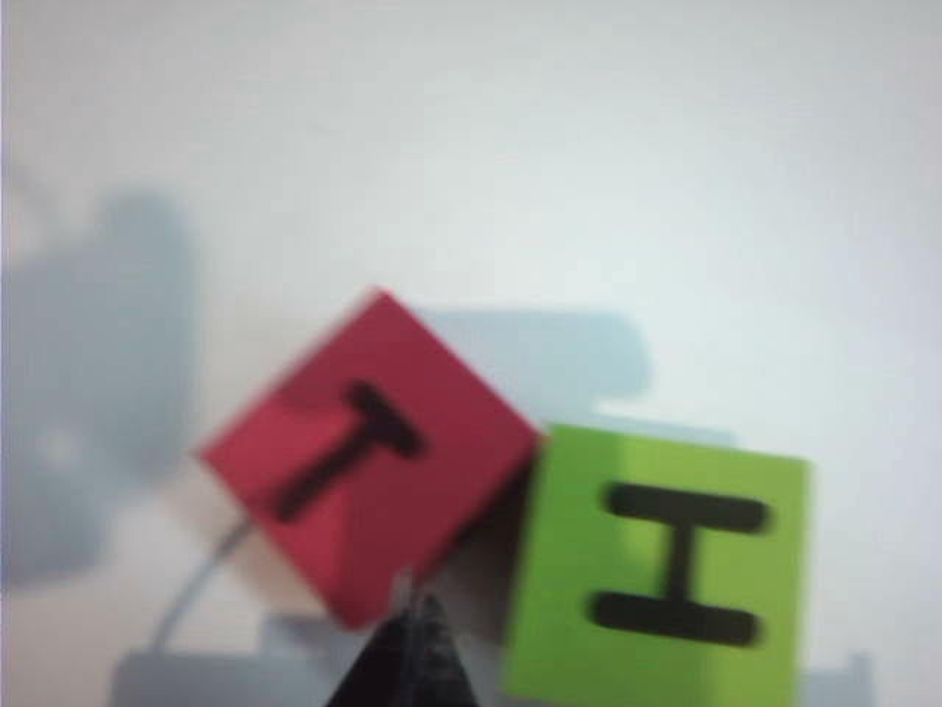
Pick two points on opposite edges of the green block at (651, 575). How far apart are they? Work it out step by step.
Physical size ≈ 5.0 cm
Edge pixels: (522, 560), (800, 593)
Apparent size = √((800 − 522)² + (593 − 560)²) = 280 px
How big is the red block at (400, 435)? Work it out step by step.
Physical size ≈ 5.1 cm
Edge pixels: (278, 546), (470, 372)
Apparent size = √((470 − 278)² + (546 − 372)²) = 259 px
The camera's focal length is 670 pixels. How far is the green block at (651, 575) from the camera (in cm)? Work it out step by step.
Depth = focal length × physical size / apparent size = 670 × 5.0 / 280 = 12.0 cm
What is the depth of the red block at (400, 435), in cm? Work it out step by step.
Depth = focal length × physical size / apparent size = 670 × 5.1 / 259 = 13.2 cm
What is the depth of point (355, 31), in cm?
22.8
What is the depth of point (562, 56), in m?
0.219
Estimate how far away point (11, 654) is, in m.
0.176
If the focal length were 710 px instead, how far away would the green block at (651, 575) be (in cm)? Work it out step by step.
Depth = focal length × physical size / apparent size = 710 × 5.0 / 280 = 12.7 cm
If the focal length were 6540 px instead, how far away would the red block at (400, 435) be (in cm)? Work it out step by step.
Depth = focal length × physical size / apparent size = 6540 × 5.1 / 259 = 128.8 cm
